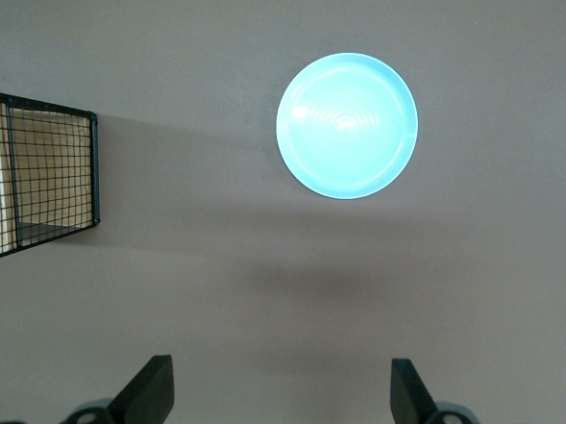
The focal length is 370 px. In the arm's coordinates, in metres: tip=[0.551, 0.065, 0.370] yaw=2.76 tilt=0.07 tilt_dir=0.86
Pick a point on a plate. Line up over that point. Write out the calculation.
Plate: at (347, 126)
Spot straight below the gripper: (305, 226)
Error right in the picture ~ 0.058 m
Error up in the picture ~ 0.137 m
Picture right, in the arm's axes = (cos(yaw), sin(yaw)) = (cos(2.76), sin(2.76)) = (-0.928, 0.372)
Picture up, in the arm's axes = (-sin(yaw), cos(yaw)) = (-0.372, -0.928)
Move = error right * picture right + error up * picture up = 0.058 * (-0.928, 0.372) + 0.137 * (-0.372, -0.928) = (-0.105, -0.106) m
Target = tip + move = (0.551, 0.065) + (-0.105, -0.106) = (0.446, -0.041) m
Distance to move = sqrt((-0.105)**2 + (-0.106)**2) = 0.149 m
Lined up before moving (within 0.02 m)? 0.149 >= 0.02, so no
